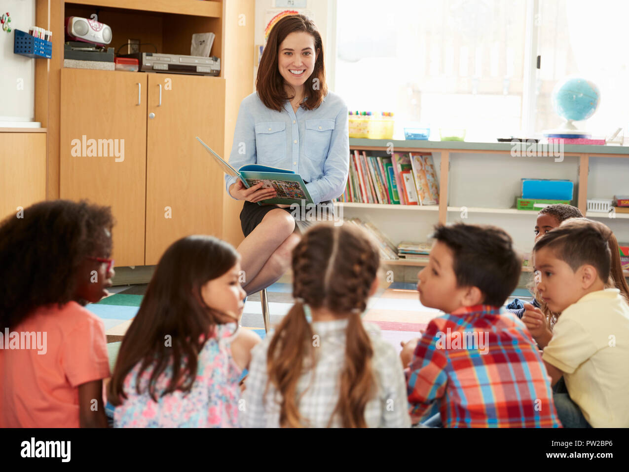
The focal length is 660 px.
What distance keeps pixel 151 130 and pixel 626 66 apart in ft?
9.10

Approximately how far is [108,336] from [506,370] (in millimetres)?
1771

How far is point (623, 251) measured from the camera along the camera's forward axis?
3645 mm

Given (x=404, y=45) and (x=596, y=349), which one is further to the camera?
(x=404, y=45)

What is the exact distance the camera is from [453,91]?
407cm

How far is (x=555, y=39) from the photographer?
13.0ft

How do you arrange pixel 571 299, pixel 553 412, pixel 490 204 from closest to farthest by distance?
pixel 553 412
pixel 571 299
pixel 490 204

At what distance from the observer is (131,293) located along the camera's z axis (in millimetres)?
3398

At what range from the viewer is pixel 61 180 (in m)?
3.33

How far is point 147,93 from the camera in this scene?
11.3ft

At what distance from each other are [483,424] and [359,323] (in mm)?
352

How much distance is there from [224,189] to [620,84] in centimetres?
242

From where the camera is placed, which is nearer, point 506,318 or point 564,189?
point 506,318

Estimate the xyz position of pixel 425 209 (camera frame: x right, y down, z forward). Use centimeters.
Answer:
(63, -15, 376)

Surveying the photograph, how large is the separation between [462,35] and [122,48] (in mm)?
2039

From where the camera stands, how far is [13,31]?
290 centimetres

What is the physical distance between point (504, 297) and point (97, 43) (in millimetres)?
2803

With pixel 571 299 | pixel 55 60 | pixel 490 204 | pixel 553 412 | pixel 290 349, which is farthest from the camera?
pixel 490 204

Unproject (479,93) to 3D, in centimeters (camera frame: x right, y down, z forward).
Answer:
(102, -88, 406)

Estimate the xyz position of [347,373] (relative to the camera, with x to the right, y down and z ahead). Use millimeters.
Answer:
(51, 211, 1017)

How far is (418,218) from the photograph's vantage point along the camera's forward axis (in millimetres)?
4037

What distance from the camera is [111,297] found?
327cm

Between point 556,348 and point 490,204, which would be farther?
point 490,204
